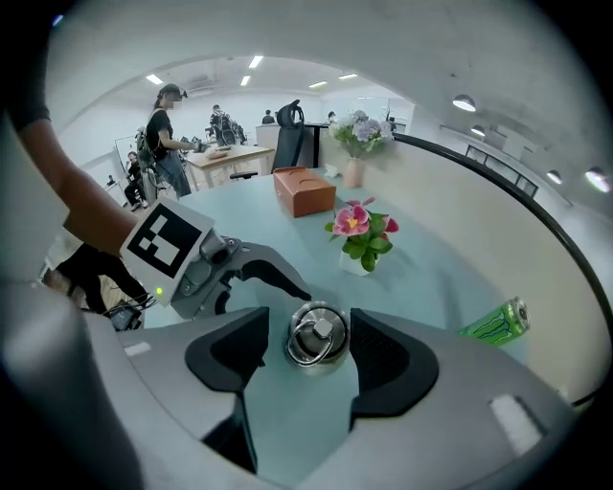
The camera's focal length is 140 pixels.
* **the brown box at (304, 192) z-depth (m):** 0.394
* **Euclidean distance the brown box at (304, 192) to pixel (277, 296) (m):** 0.279
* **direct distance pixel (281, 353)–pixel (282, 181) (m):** 0.466
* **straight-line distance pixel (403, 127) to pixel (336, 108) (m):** 2.241
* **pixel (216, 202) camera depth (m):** 0.500
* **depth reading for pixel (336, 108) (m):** 3.734
